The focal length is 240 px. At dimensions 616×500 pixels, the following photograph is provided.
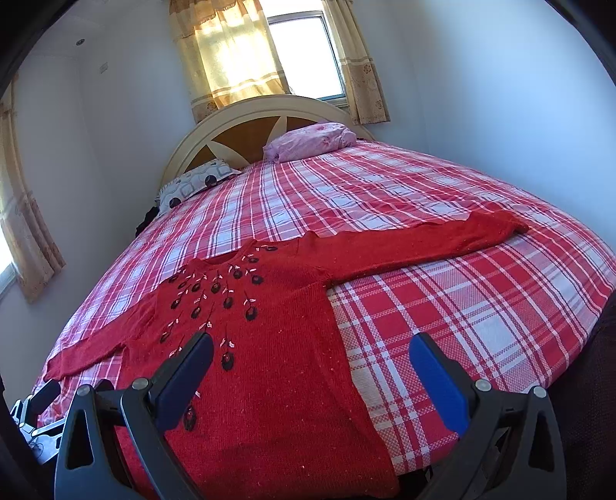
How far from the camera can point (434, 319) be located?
24.5 cm

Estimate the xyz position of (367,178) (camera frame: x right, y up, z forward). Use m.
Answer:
(0.197, 0.296, 0.755)

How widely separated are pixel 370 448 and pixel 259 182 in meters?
1.14

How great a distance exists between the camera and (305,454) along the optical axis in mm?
160

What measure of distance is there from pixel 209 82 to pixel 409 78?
175.3 centimetres

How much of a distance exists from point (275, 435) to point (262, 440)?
1.4cm

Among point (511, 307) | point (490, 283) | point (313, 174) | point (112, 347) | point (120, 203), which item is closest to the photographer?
point (511, 307)

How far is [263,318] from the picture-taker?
1.027 ft

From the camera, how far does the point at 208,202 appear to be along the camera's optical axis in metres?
1.04

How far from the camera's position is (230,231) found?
2.117 ft

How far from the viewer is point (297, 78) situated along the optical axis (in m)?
1.54

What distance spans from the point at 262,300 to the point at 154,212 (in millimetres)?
1896

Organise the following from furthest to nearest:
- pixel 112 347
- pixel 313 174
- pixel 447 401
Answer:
pixel 313 174 → pixel 112 347 → pixel 447 401

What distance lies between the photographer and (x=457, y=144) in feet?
4.84

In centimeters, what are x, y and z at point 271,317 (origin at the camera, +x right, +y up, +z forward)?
(-5.1, -6.9, 31.1)

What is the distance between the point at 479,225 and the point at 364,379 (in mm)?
355

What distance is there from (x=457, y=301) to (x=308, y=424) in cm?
22.0

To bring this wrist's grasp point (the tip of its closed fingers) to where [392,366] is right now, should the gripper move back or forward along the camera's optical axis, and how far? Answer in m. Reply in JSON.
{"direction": "forward", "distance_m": 0.087}

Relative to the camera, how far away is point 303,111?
1.59 metres

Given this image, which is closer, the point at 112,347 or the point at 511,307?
the point at 511,307

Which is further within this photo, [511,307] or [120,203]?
[120,203]

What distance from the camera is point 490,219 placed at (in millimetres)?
346

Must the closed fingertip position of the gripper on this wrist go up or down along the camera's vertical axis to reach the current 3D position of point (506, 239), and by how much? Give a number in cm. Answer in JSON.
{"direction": "up", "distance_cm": 8.3}

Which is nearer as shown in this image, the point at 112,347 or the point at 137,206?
the point at 112,347

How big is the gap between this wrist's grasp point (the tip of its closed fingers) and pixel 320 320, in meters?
0.15

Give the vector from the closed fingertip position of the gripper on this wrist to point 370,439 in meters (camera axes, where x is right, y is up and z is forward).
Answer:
(0.051, -0.114, 0.031)

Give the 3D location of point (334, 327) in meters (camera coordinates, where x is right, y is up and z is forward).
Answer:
(0.029, -0.070, 0.264)
